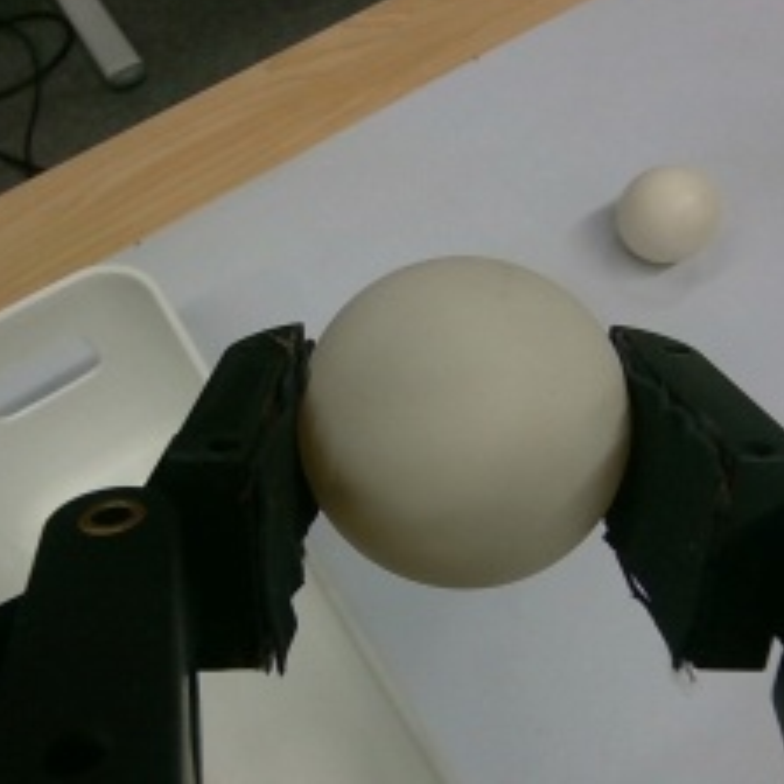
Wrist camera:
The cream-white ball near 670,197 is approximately 4 cm in width.
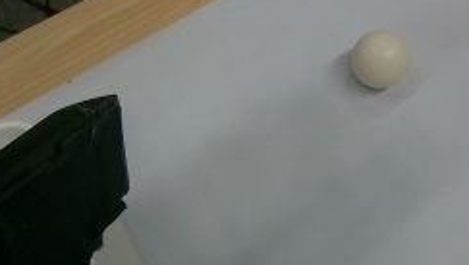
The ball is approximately 4 cm in width.
